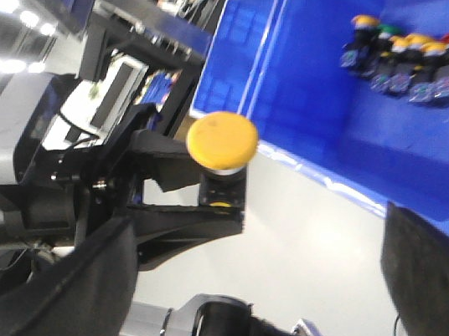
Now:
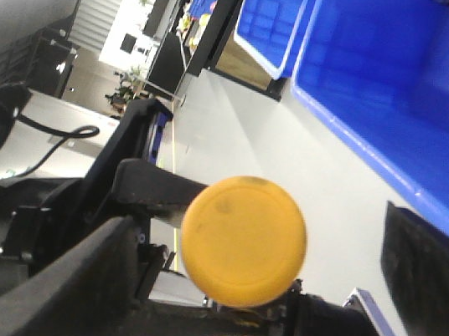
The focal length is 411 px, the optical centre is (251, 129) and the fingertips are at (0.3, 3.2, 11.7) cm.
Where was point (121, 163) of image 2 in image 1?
[134, 132]
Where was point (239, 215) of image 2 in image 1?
[221, 126]
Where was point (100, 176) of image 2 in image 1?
[114, 144]
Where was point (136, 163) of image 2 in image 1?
[143, 131]
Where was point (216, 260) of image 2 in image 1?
[209, 145]
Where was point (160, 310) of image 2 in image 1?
[165, 209]
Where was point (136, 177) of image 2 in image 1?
[145, 139]
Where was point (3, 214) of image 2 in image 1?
[50, 162]
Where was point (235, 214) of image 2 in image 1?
[219, 126]
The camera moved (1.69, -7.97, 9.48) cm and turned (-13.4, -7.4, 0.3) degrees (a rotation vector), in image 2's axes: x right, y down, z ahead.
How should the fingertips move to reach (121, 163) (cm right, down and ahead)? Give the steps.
In image 1: (134, 132)
Lens distortion: small
Without the rotation = (134, 132) rotated by (13.4, 7.4, -0.3) degrees = (187, 36)
Shift in y = 36 − 163 = -127 px
Pixels from centre = 36 − 129 = -93 px
Depth = (focal length × move down − pixels from centre × move ahead) ÷ shift = (411 × (-7.97) − (-93) × 9.48) ÷ (-127) = (-3275.67 − (-881.64)) ÷ (-127) = -2394.03 ÷ (-127) = 18.9 cm
Right of the camera = (x − centre x) × depth ÷ focal length = (121 − 251) × 18.9 ÷ 411 = -6.0 cm
Down from the camera = (y − centre y) × depth ÷ focal length = (163 − 129) × 18.9 ÷ 411 = 1.6 cm
Offset = (right, down, depth) − fingertips = (-6.0, 1.6, 18.9) − (0.3, 3.2, 11.7) = (-6.3, -1.6, 7.2) cm
Between the fingers? no
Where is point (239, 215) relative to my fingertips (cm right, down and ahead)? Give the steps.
In image 1: (221, 126)
Lens distortion: small
Without the rotation = (221, 126) rotated by (13.4, 7.4, -0.3) degrees = (274, 28)
Shift in y = 28 − 215 = -187 px
Pixels from centre = 28 − 129 = -101 px
Depth = (focal length × move down − pixels from centre × move ahead) ÷ shift = (411 × (-7.97) − (-101) × 9.48) ÷ (-187) = (-3275.67 − (-957.48)) ÷ (-187) = -2318.19 ÷ (-187) = 12.4 cm
Right of the camera = (x − centre x) × depth ÷ focal length = (239 − 251) × 12.4 ÷ 411 = -0.4 cm
Down from the camera = (y − centre y) × depth ÷ focal length = (215 − 129) × 12.4 ÷ 411 = 2.6 cm
Offset = (right, down, depth) − fingertips = (-0.4, 2.6, 12.4) − (0.3, 3.2, 11.7) = (-0.7, -0.6, 0.7) cm
Between the fingers? maybe
